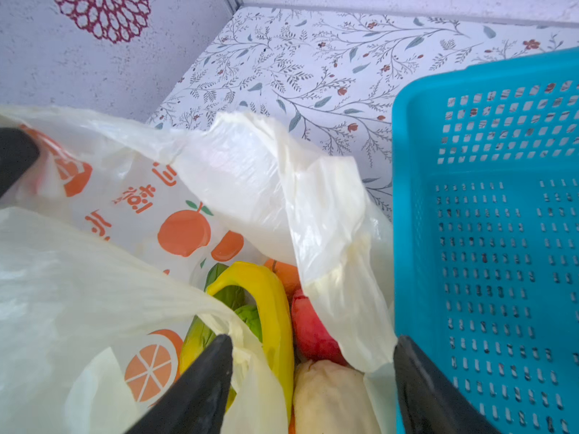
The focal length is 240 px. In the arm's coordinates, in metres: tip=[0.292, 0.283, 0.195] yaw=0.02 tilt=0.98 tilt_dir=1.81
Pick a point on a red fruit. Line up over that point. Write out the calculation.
Red fruit: pixel (317, 345)
Going straight down, the gripper lands at: (342, 347)
Gap right in the image ≈ -0.037 m
Gap up in the image ≈ 0.001 m
Image right, in the arm's axes = (cos(yaw), sin(yaw)) = (cos(0.02), sin(0.02)) = (1.000, 0.020)
Image up, in the arm's axes = (-sin(yaw), cos(yaw)) = (-0.020, 1.000)
Move = gap right × image right + gap up × image up = -0.037 × (1.000, 0.020) + 0.001 × (-0.020, 1.000) = (-0.037, 0.000) m
Target = tip + move = (0.292, 0.283) + (-0.037, 0.000) = (0.255, 0.283) m
Length of the move = √((-0.037)² + 0.000²) = 0.037 m
Lined up already (within 0.02 m)? 0.037 ≥ 0.02, so no
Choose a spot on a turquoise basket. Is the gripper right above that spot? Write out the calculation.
Turquoise basket: pixel (529, 143)
Going straight down, the gripper lands at: (342, 347)
Gap right in the image ≈ 0.183 m
Gap up in the image ≈ 0.165 m
Image right, in the arm's axes = (cos(yaw), sin(yaw)) = (cos(0.02), sin(0.02)) = (1.000, 0.020)
Image up, in the arm's axes = (-sin(yaw), cos(yaw)) = (-0.020, 1.000)
Move = gap right × image right + gap up × image up = 0.183 × (1.000, 0.020) + 0.165 × (-0.020, 1.000) = (0.180, 0.169) m
Target = tip + move = (0.292, 0.283) + (0.180, 0.169) = (0.472, 0.452) m
Length of the move = √(0.180² + 0.169²) = 0.247 m
Lined up (within 0.02 m)? 0.247 ≥ 0.02, so no
